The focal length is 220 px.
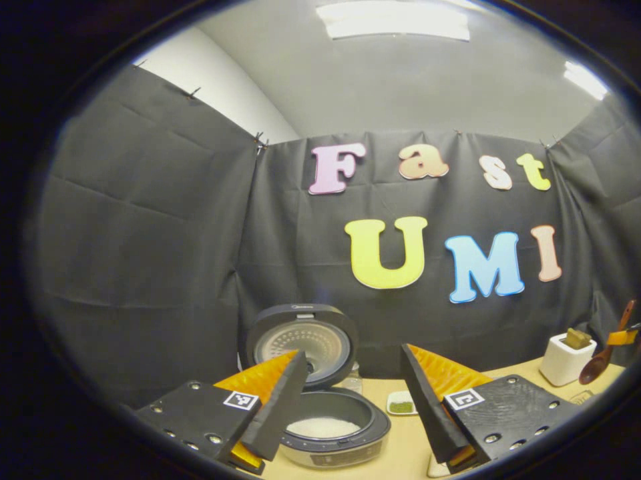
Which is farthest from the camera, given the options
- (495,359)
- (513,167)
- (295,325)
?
(513,167)

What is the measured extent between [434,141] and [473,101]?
1.826m

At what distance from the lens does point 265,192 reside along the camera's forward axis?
1.170 meters

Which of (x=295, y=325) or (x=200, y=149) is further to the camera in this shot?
(x=200, y=149)

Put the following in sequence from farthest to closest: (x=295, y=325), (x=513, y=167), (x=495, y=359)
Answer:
(x=513, y=167) → (x=495, y=359) → (x=295, y=325)

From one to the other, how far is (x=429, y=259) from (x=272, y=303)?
0.750 meters

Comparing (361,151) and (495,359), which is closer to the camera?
(495,359)

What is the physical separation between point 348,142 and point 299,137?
2504mm

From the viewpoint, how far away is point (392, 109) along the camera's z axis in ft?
7.289

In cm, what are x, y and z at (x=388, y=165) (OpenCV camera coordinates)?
(35.1, -46.2, 103.5)

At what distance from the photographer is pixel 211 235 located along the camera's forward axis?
3.065 ft

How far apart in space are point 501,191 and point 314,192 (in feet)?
3.317

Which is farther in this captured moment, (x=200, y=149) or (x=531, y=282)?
(x=200, y=149)

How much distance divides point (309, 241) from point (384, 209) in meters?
0.392

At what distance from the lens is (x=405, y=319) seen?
78.2cm

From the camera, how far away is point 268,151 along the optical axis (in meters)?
1.311

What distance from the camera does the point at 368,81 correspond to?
1.808 m

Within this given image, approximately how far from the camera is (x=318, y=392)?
15.73 inches

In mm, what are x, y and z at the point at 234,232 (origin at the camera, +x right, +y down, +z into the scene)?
(-461, -46, 1066)

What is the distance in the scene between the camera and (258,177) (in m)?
1.231

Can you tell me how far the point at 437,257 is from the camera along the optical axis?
814mm

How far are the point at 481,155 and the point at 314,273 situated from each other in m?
1.204

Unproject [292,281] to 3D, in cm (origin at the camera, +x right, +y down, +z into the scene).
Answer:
(-13.5, 21.8, 96.6)
